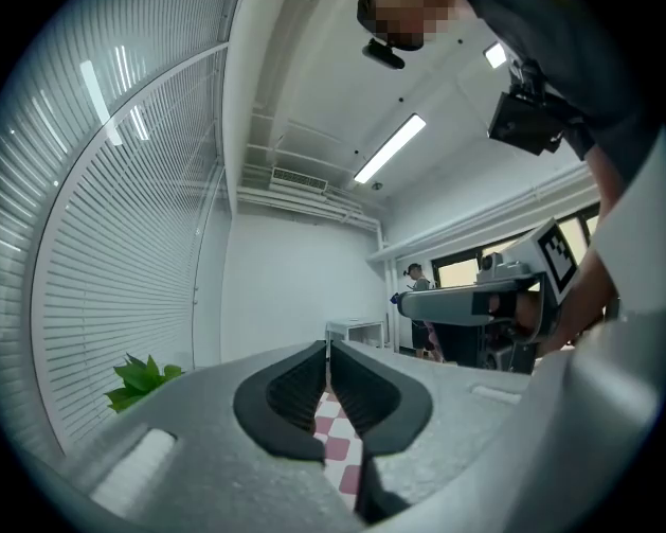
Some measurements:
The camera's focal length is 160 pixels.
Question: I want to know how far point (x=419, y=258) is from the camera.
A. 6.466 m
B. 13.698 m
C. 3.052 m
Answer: C.

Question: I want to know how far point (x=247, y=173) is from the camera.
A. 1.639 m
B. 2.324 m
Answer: B.

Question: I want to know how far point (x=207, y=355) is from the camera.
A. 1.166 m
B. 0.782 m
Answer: A.

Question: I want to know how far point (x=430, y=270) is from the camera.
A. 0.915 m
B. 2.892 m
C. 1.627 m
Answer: B.

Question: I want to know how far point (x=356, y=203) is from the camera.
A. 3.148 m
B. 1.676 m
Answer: A.

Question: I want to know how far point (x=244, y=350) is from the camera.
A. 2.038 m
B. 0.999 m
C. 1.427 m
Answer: A.

